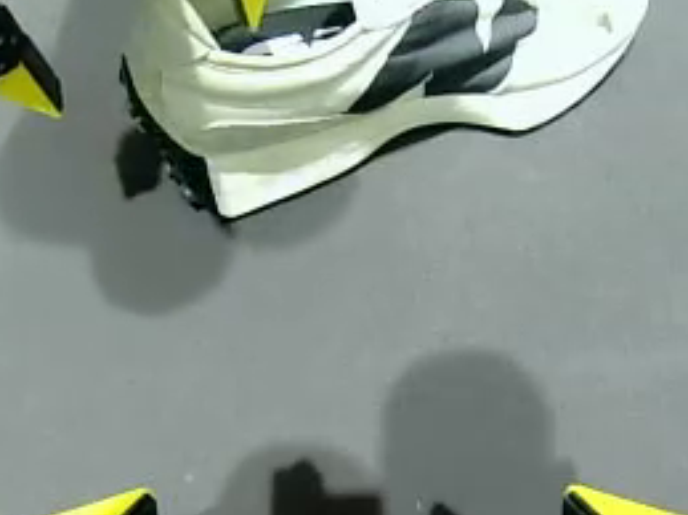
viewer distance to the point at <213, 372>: 242 millimeters
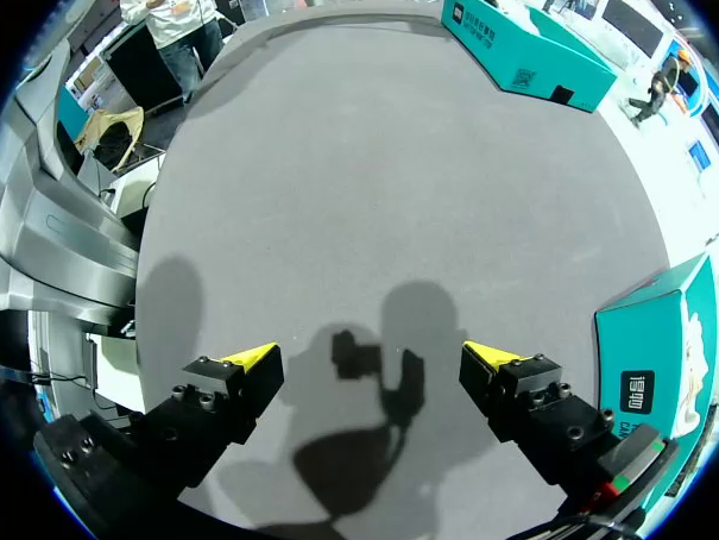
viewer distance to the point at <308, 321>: 240 millimeters
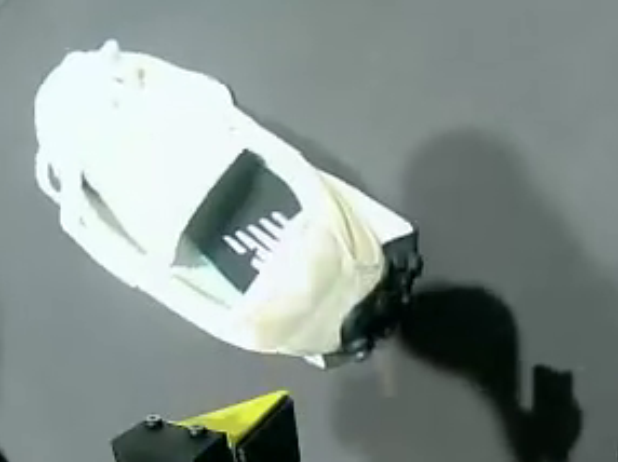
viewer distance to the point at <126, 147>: 202 millimeters
